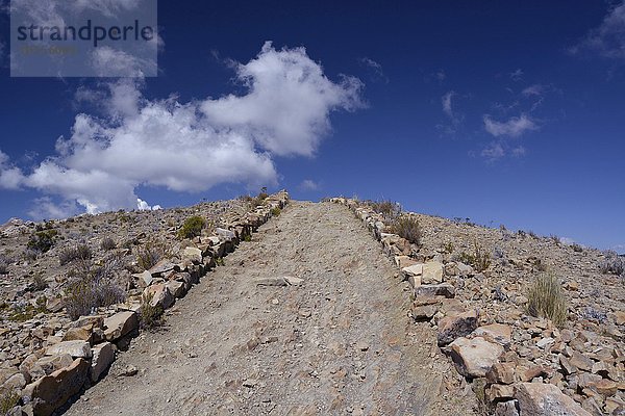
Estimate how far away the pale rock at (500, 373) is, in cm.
503.9
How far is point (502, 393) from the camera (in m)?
4.848
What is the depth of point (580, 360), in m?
4.973
